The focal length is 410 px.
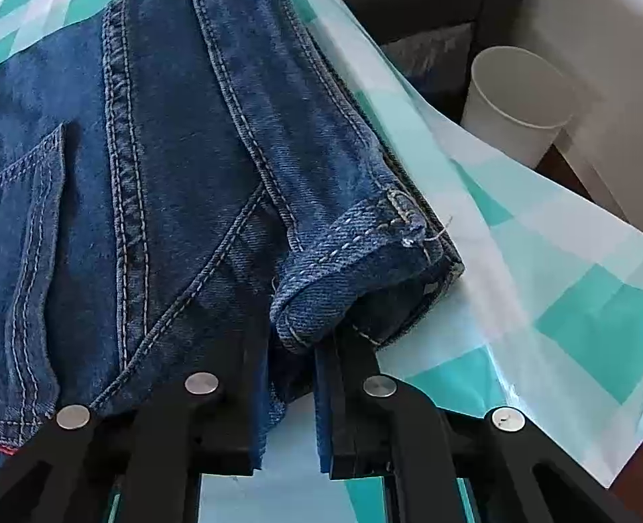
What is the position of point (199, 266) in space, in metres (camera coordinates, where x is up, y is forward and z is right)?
(-0.002, 0.125, -0.038)

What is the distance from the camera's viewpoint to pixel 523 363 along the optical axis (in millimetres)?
123

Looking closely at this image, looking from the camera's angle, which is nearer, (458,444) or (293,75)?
(458,444)

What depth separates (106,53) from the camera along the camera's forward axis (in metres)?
0.143

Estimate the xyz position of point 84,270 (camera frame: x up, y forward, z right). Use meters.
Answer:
(-0.005, 0.128, -0.083)

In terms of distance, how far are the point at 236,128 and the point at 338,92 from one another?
3.9cm

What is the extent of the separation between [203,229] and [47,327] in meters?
0.068

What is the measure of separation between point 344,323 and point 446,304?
43 millimetres

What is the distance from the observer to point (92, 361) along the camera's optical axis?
0.117 meters

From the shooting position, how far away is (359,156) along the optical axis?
0.124 metres

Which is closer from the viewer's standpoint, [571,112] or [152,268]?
[152,268]

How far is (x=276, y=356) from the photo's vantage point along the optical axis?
4.15 inches

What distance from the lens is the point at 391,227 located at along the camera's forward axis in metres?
0.105

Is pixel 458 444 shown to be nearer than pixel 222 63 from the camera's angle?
Yes

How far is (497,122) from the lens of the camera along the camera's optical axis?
2.280 ft

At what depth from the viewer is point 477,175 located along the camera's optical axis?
23.7 cm

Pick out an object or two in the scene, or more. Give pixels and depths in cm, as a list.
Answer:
- white bin (520, 101): 73.5 cm
- waistband (359, 268): 10.2 cm

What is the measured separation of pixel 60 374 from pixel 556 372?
17.3 centimetres
